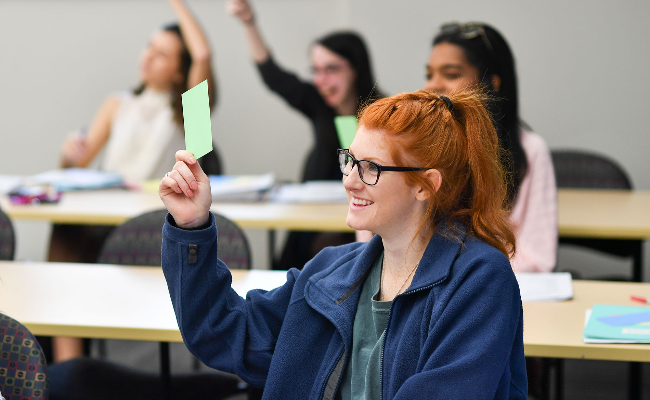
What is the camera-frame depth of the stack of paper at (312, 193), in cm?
492.9
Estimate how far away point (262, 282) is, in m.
3.27
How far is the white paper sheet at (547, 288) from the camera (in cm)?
321.3
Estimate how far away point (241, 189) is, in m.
4.82
